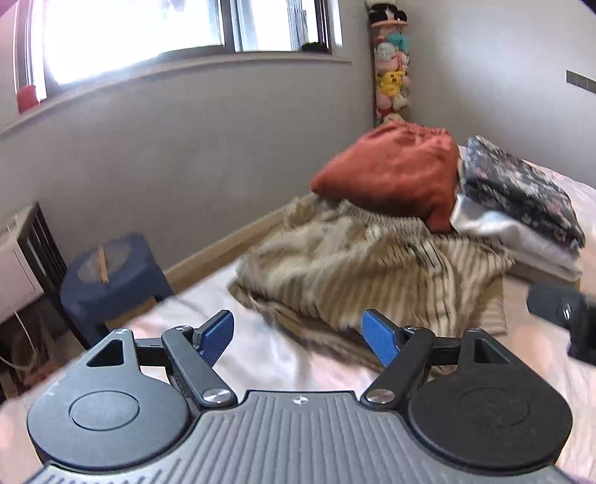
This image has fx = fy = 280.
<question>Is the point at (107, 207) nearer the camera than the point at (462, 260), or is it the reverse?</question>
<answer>point at (462, 260)</answer>
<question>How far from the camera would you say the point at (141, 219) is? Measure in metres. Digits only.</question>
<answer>1.007</answer>
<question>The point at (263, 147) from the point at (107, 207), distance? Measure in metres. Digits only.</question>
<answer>0.797</answer>
